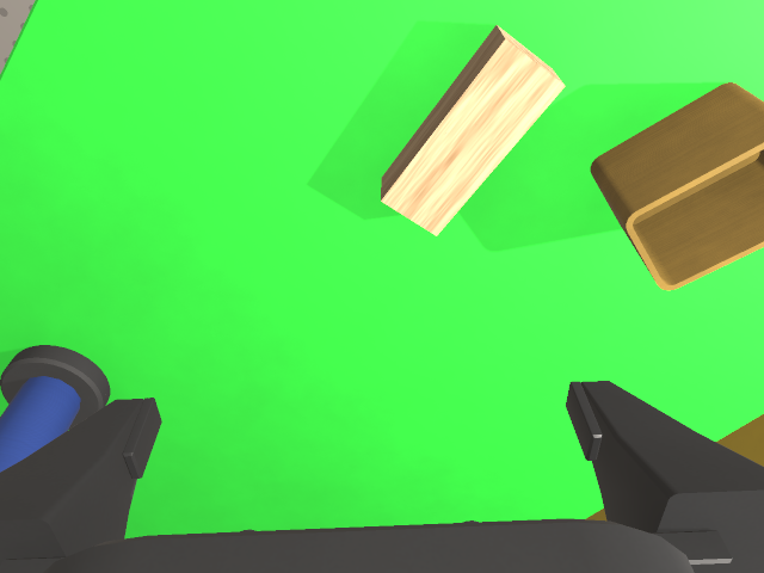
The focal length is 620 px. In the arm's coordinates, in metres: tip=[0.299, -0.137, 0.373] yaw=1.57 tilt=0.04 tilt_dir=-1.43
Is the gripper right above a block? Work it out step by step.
Block: pixel (469, 131)
Spot straight below the gripper: (381, 51)
Offset right in the picture ~ 0.056 m
Offset up in the picture ~ -0.041 m
Picture right, in the arm's axes = (cos(yaw), sin(yaw)) = (cos(1.57), sin(1.57)) = (0.001, 1.000)
Picture up, in the arm's axes = (-sin(yaw), cos(yaw)) = (-1.000, 0.001)
Move = offset right * picture right + offset up * picture up = 0.056 * (0.001, 1.000) + (-0.041) * (-1.000, 0.001) = (0.041, 0.056) m
New position = tip + move = (0.299, -0.137) + (0.041, 0.056) = (0.340, -0.081) m
Length of the move = sqrt(0.041**2 + 0.056**2) = 0.069 m
Lined up (within 0.02 m)? 0.069 >= 0.02, so no
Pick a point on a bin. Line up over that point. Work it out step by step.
Bin: pixel (679, 164)
Spot straight below the gripper: (381, 51)
Offset right in the picture ~ 0.183 m
Offset up in the picture ~ -0.055 m
Picture right, in the arm's axes = (cos(yaw), sin(yaw)) = (cos(1.57), sin(1.57)) = (0.001, 1.000)
Picture up, in the arm's axes = (-sin(yaw), cos(yaw)) = (-1.000, 0.001)
Move = offset right * picture right + offset up * picture up = 0.183 * (0.001, 1.000) + (-0.055) * (-1.000, 0.001) = (0.055, 0.183) m
New position = tip + move = (0.299, -0.137) + (0.055, 0.183) = (0.354, 0.046) m
Length of the move = sqrt(0.055**2 + 0.183**2) = 0.191 m
Lined up already (within 0.02 m)? 0.191 >= 0.02, so no
